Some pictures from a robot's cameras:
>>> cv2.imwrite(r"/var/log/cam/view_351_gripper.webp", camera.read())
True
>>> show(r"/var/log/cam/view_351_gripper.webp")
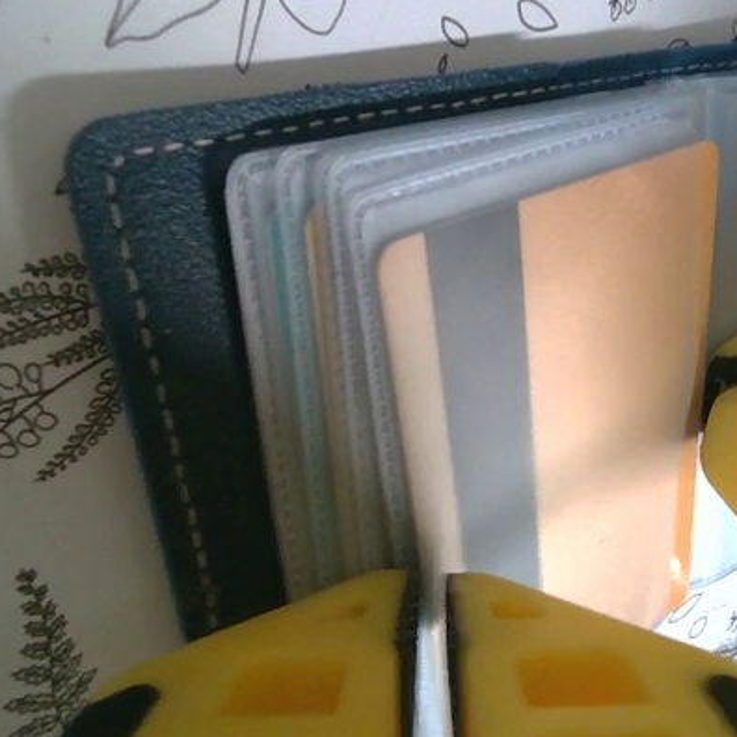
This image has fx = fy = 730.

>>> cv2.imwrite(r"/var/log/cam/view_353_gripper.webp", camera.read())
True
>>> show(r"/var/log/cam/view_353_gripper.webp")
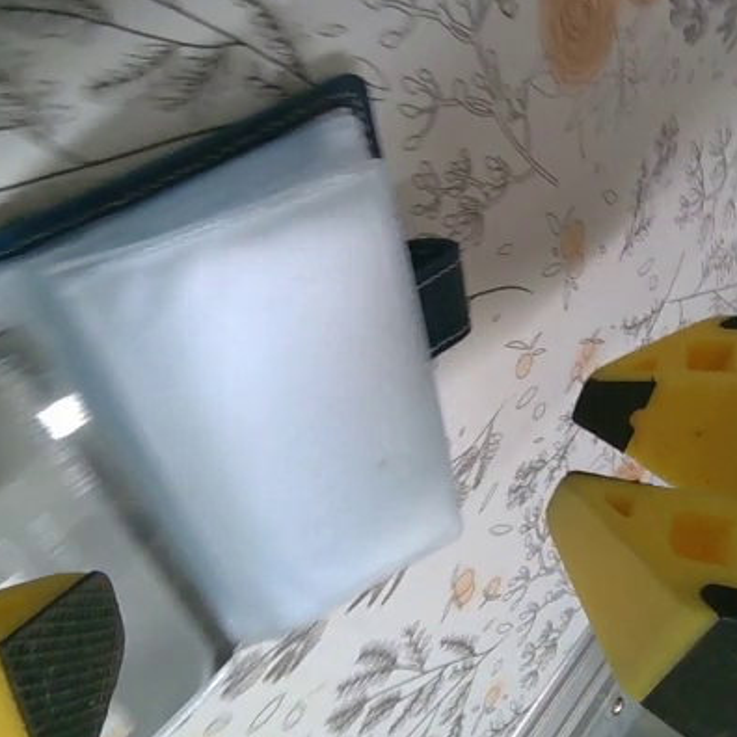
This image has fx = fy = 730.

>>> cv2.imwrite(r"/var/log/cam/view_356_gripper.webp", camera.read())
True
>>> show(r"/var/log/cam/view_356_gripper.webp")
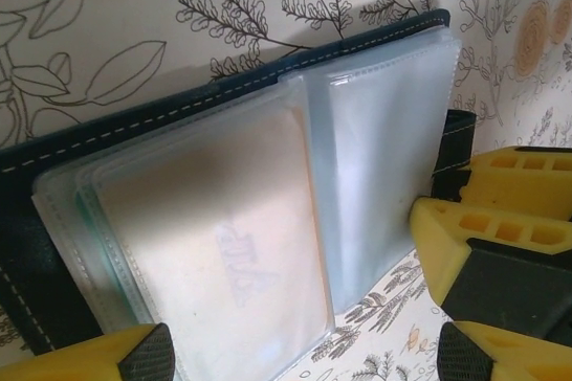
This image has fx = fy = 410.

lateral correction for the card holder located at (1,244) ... left
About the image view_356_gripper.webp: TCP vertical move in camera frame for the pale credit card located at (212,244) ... up
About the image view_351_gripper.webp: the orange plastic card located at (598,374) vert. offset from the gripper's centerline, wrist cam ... up by 1in
